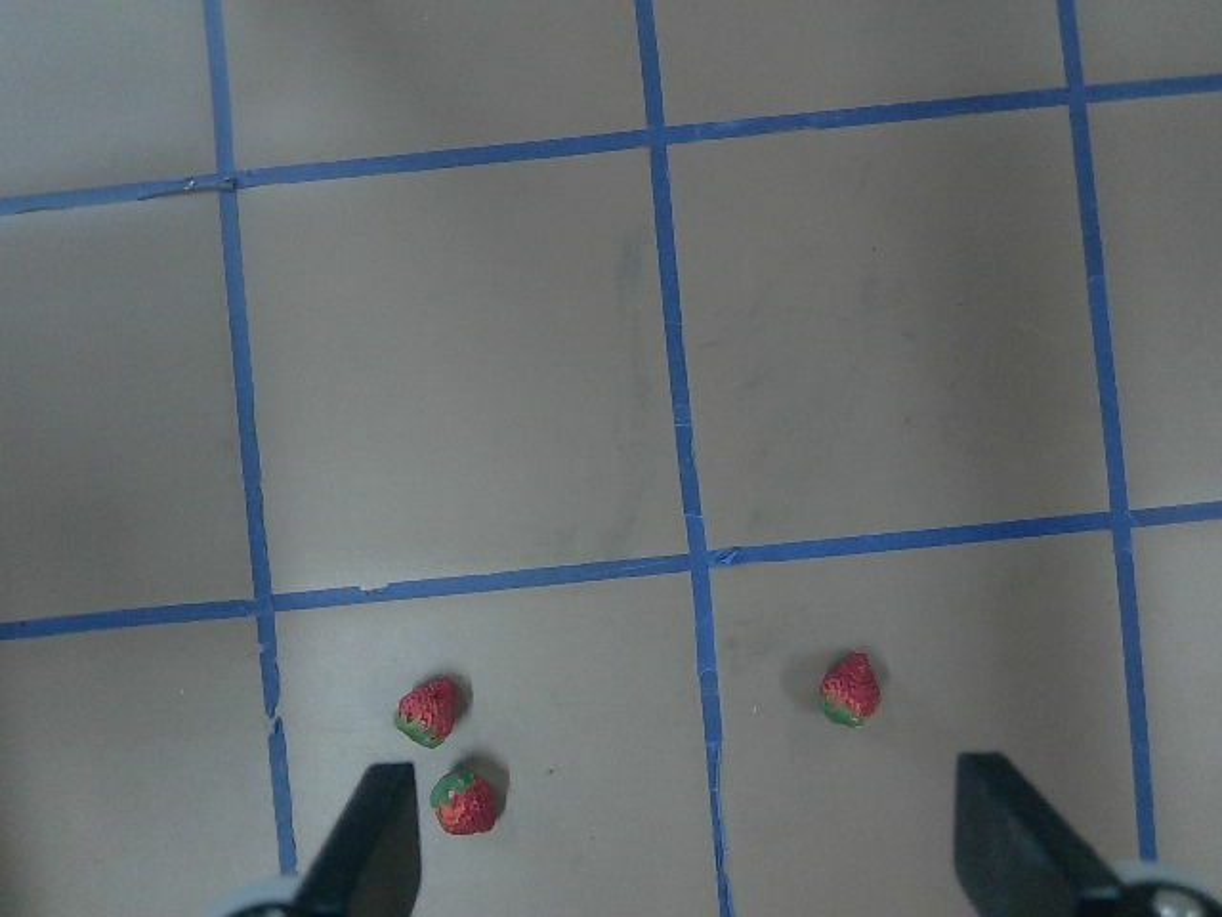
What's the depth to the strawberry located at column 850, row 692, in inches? It's roughly 18.4 in from the lens.
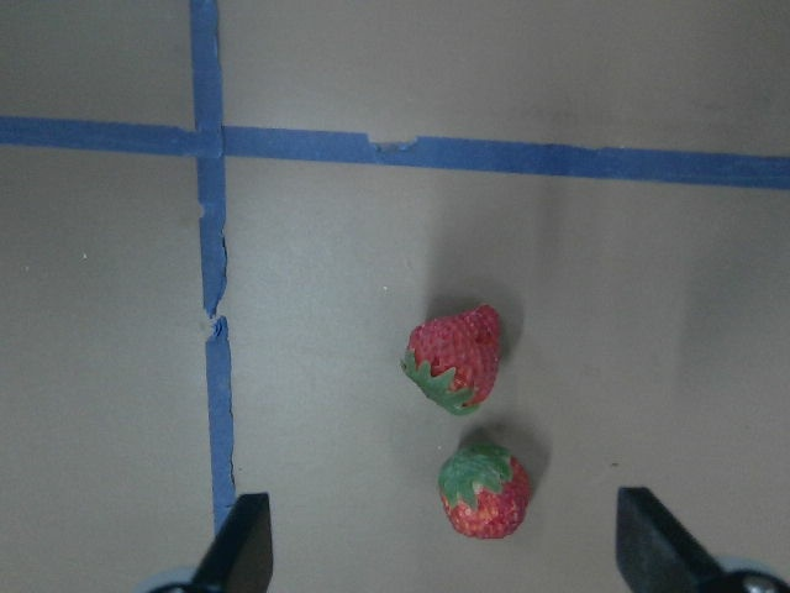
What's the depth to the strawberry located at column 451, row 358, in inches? It's roughly 7.0 in from the lens.
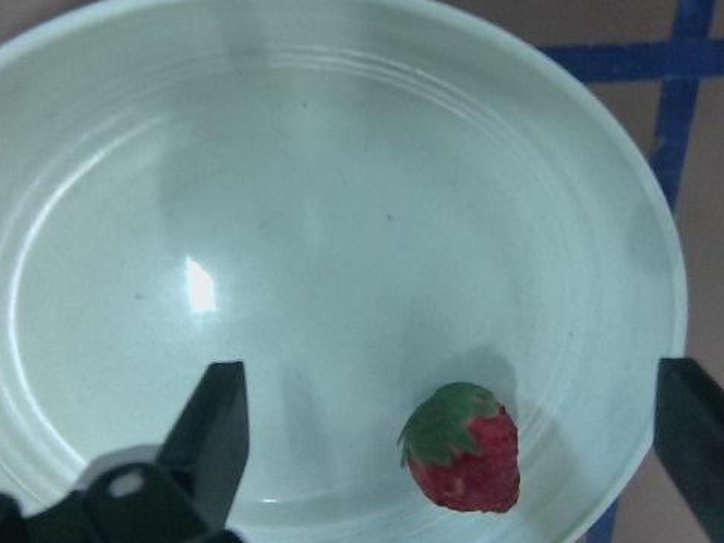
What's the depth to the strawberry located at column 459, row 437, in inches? It's roughly 7.4 in from the lens.
